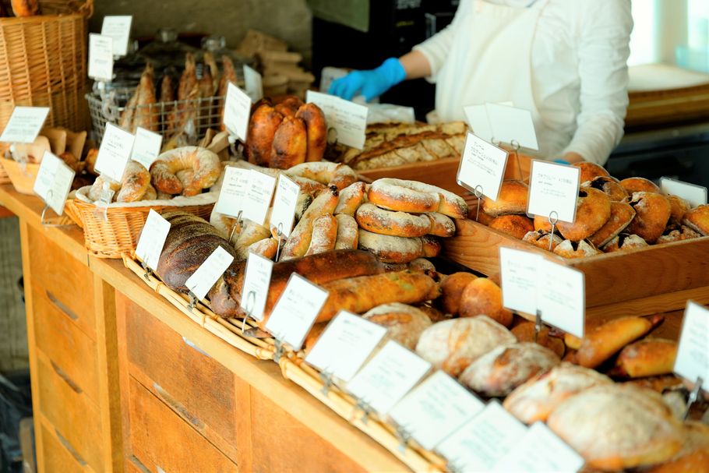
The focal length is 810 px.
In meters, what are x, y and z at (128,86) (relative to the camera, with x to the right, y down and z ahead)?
(-0.84, -0.56, 3.02)

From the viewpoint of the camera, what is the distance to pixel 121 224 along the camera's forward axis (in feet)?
6.84

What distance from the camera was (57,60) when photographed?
2.92 metres

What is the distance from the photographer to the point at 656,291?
68.0 inches

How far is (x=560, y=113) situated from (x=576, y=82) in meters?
0.14

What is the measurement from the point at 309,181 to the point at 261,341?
584 millimetres

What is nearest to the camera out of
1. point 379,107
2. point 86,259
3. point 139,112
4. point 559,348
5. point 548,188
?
point 559,348

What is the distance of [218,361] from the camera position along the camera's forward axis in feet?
5.74

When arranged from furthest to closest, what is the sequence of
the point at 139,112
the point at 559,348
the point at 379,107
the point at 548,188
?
the point at 379,107 > the point at 139,112 > the point at 548,188 > the point at 559,348

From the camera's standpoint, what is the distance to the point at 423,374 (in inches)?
49.8

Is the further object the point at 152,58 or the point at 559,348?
the point at 152,58

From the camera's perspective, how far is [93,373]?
7.87 feet

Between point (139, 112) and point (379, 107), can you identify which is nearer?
point (139, 112)

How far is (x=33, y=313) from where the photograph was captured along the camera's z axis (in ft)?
9.34

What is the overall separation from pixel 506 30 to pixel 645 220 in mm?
1642

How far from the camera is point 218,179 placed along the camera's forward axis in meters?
2.25

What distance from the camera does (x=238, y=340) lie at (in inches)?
63.3

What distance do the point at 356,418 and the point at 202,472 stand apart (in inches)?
29.3

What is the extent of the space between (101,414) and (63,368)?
1.27 feet

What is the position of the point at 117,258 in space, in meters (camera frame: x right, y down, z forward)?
(-0.63, 0.06, 2.18)

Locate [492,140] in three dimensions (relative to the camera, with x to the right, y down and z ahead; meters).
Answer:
(0.40, -0.28, 2.39)

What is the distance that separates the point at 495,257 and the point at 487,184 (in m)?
0.17
